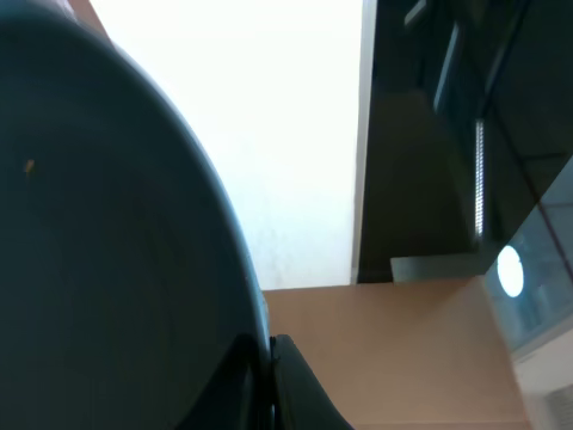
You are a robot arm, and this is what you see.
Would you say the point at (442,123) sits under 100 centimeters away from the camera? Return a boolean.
false
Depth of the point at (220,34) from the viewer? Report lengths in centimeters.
54.1 centimeters
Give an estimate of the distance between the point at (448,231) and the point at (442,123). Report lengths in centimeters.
55.8 centimeters
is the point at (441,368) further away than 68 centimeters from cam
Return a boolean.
true
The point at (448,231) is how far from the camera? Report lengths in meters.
1.428 meters
